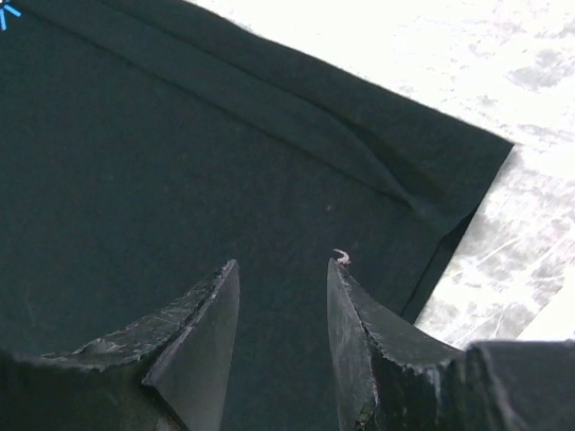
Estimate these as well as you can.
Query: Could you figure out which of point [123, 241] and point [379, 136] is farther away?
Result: point [123, 241]
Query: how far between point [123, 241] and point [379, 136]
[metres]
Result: 0.217 m
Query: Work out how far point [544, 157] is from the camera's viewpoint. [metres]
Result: 0.266 m
